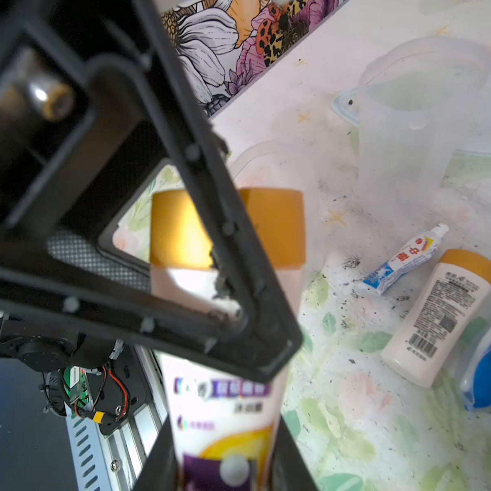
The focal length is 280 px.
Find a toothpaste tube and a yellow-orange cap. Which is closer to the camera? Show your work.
Toothpaste tube: at (417, 251), depth ≈ 26.7 cm
Yellow-orange cap: at (471, 261), depth ≈ 23.4 cm
Depths: 23.4 < 26.7
Closer to the camera: yellow-orange cap
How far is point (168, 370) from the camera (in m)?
0.065
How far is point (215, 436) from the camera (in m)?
0.064
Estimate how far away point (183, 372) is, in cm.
6.4
